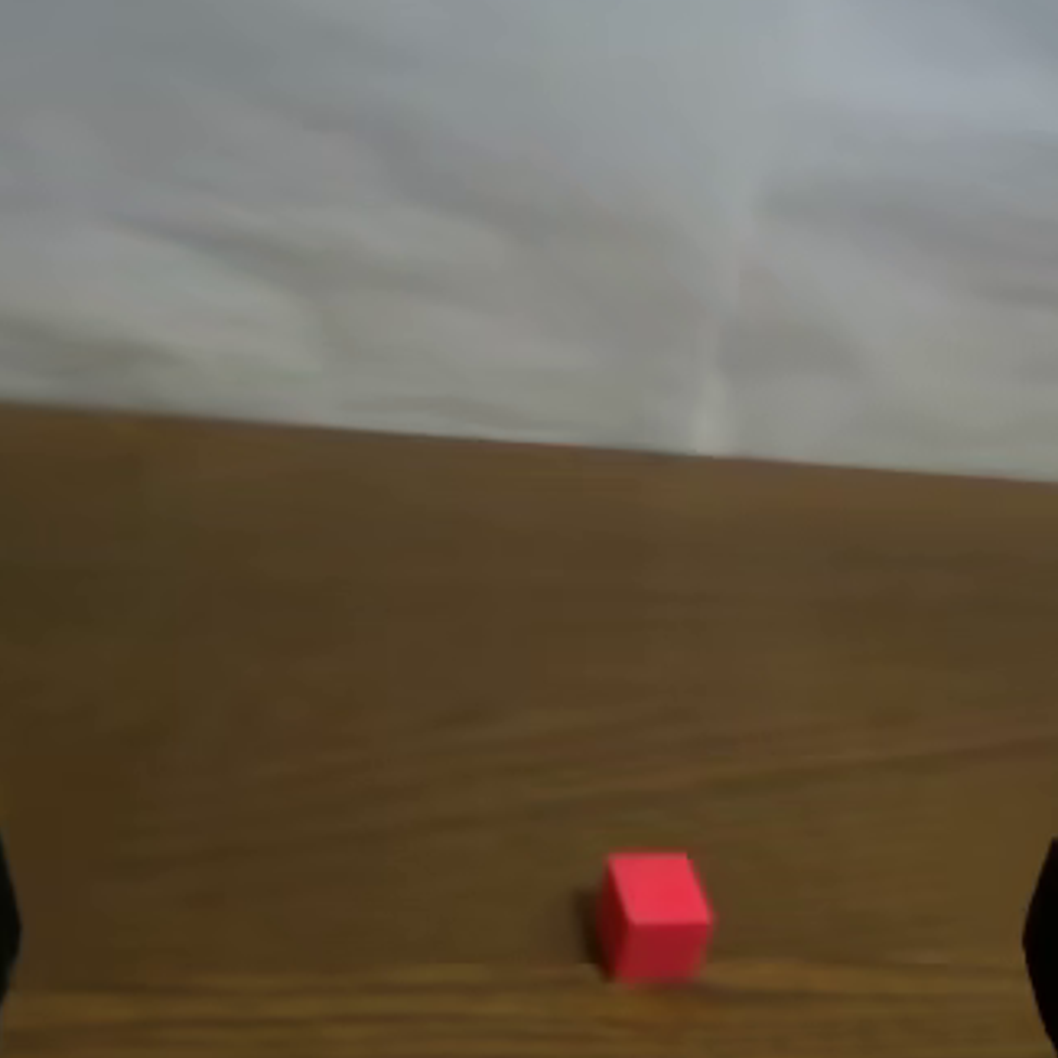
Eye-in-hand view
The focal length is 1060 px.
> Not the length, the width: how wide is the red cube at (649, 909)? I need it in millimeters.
34 mm
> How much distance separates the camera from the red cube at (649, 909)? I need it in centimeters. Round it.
31 cm
